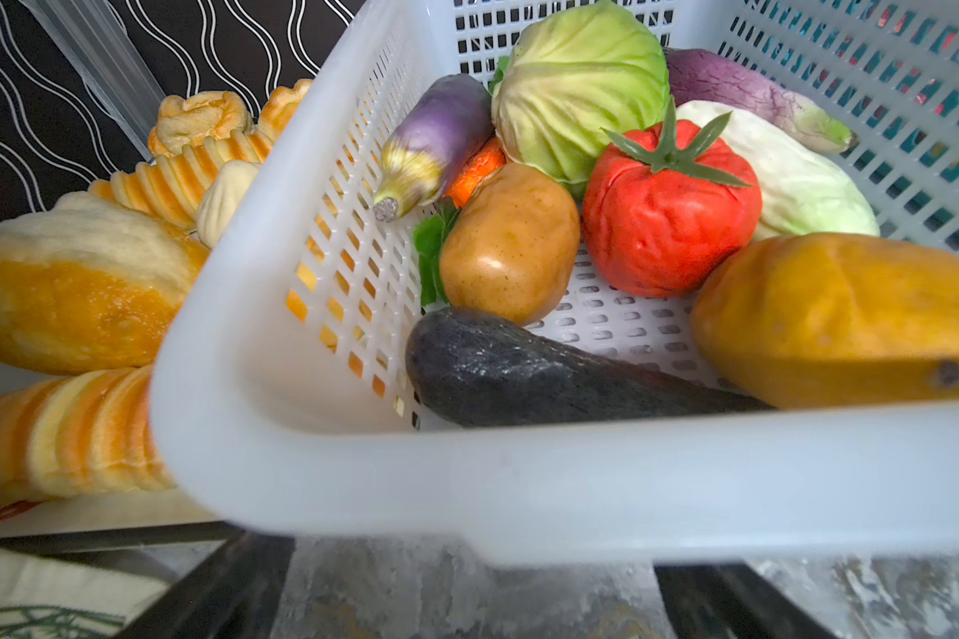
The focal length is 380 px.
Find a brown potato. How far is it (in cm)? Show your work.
Pixel: (508, 254)
Edges: (455, 225), (574, 259)
Size in the image = √((574 - 455)² + (259 - 225)²) = 124 px
Real size ≈ 5.5 cm
Depth = focal length × real size / size in the image = 380 × 5.5 / 124 = 16.9 cm
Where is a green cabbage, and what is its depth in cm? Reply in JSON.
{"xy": [583, 82], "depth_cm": 19.9}
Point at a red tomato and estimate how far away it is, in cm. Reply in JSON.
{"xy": [666, 223], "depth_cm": 15.9}
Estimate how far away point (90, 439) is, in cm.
15.2
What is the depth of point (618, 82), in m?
0.198
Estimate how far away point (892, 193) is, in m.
0.165
